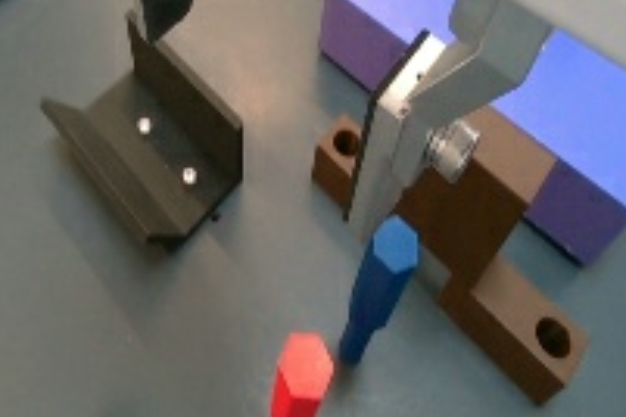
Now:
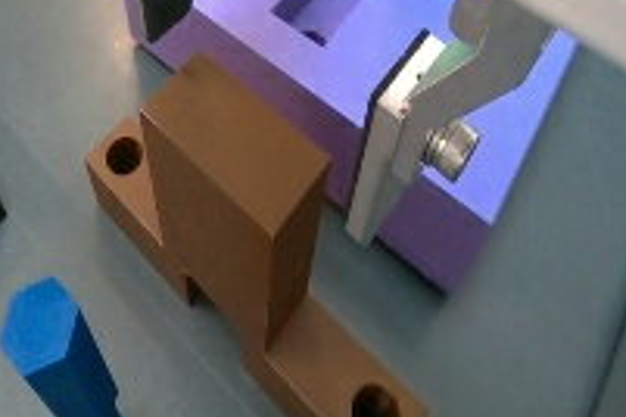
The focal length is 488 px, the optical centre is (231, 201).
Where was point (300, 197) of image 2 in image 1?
[542, 181]
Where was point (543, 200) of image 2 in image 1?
out of view
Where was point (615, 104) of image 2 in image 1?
out of view
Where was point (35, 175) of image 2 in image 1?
[259, 152]
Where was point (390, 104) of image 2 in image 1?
on the gripper
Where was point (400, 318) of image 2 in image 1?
[549, 281]
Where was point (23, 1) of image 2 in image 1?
[222, 11]
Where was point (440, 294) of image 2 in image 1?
[578, 265]
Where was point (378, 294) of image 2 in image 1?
[531, 262]
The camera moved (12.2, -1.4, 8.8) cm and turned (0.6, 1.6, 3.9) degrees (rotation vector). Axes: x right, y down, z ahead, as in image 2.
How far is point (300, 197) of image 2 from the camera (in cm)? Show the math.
Match in image 1: (542, 181)
Lens distortion: small
Corrected for the turn = (542, 181) rotated by (-0.6, -1.6, -3.9) degrees = (521, 166)
Parallax in x = 521 - 300 = 221 px
Pixels from centre = 521 - 231 = 290 px
Depth = (focal length * move right - pixels from centre * move ahead) / parallax = (488 * 12.2 - 290 * 8.8) / 221 = (5953.6 - 2552) / 221 = 3401.6 / 221 = 15.4 cm
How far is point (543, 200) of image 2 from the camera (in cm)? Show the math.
Match in image 1: out of view, so can't triangulate
Estimated depth ≈ 26.6 cm
